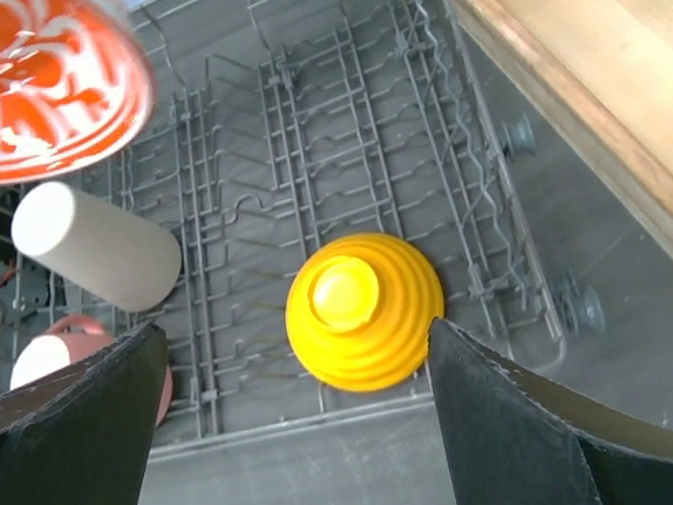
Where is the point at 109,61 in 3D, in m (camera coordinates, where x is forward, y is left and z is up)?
(0.147, 0.063, 0.053)

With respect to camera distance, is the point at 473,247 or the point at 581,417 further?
the point at 473,247

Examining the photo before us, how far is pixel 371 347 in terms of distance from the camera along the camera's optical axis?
0.378 metres

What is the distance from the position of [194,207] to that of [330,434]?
25.1 centimetres

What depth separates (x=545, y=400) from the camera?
0.305 ft

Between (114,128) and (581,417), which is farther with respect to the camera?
(114,128)

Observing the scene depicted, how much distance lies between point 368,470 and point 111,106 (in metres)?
0.323

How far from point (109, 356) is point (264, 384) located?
1.125 ft

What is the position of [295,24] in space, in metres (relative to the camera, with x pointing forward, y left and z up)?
(0.557, 0.042, 0.237)

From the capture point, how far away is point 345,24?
0.530m

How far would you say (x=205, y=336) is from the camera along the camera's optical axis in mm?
468

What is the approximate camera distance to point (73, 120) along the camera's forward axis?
0.551 feet

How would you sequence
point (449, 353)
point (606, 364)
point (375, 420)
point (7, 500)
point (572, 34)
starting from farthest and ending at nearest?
point (572, 34) > point (375, 420) > point (606, 364) > point (449, 353) > point (7, 500)

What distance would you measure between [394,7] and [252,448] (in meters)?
0.421

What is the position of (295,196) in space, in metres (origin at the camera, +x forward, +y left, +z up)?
(0.484, 0.037, 0.050)

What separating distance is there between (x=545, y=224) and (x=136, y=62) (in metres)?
0.345

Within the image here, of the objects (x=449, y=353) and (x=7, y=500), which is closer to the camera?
(x=7, y=500)

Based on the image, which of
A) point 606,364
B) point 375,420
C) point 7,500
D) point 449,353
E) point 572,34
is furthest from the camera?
point 572,34

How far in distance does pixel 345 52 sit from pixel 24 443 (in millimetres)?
500

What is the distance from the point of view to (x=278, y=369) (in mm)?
442

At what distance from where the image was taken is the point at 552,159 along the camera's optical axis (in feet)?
1.390

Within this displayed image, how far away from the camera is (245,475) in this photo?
422mm

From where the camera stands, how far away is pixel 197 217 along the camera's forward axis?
0.514m
